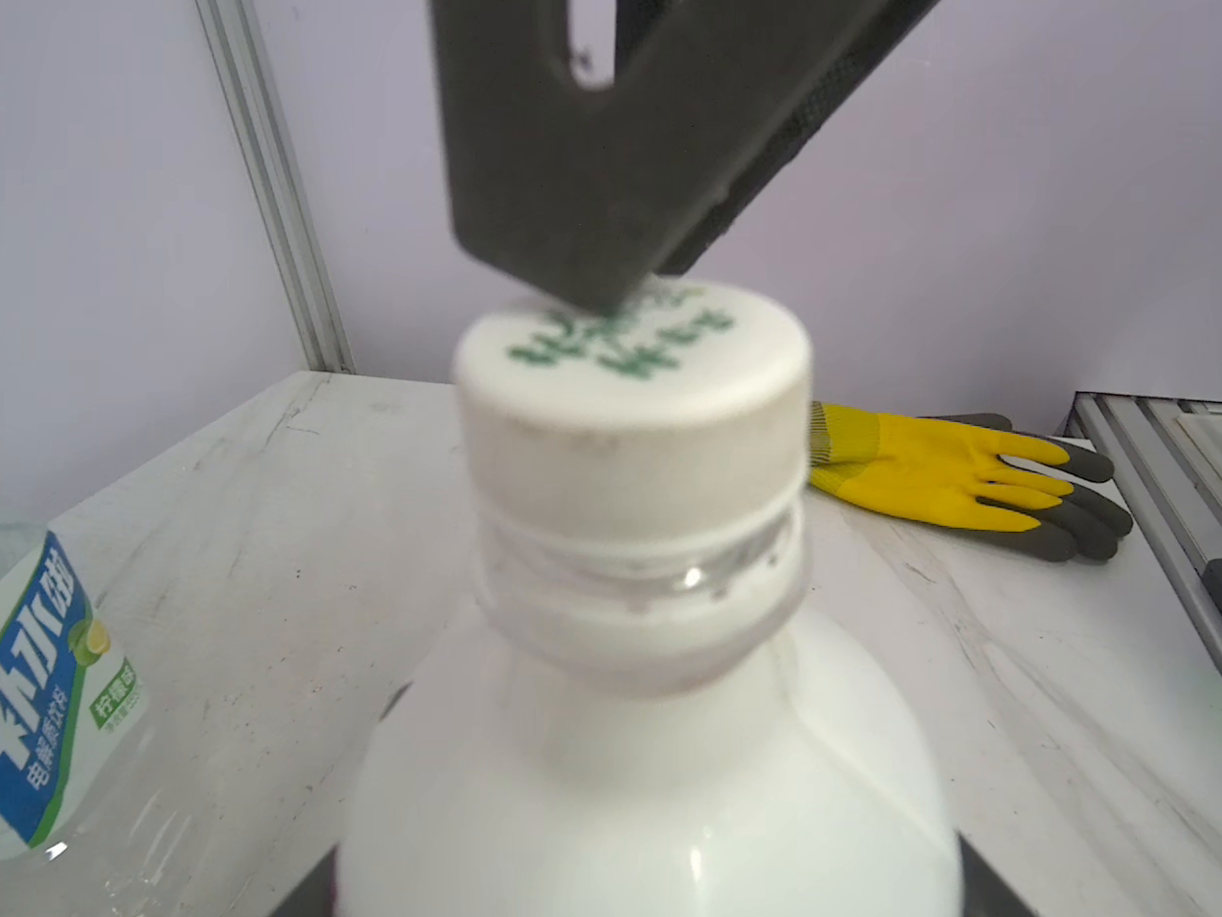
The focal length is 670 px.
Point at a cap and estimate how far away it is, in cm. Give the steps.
Location: (680, 368)
Edges: (466, 449), (808, 397)
Size in the image = sqrt((808 - 466)^2 + (449 - 397)^2) = 346 px
Physical size ≈ 2.7 cm
Distance = focal length * physical size / size in the image = 670 * 2.7 / 346 = 5.2 cm
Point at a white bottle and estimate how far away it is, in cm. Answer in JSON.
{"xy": [647, 867], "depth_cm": 6.0}
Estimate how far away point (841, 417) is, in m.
0.480
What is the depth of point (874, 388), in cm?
60.2
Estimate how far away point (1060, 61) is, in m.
0.460
